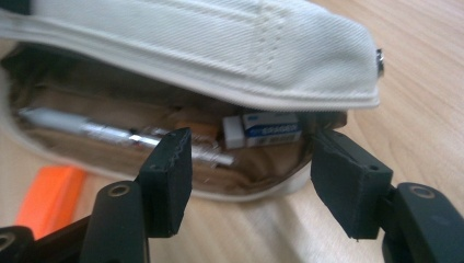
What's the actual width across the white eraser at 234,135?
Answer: 11 mm
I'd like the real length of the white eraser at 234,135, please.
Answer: 19 mm
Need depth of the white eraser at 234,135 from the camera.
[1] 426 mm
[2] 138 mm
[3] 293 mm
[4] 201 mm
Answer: [2]
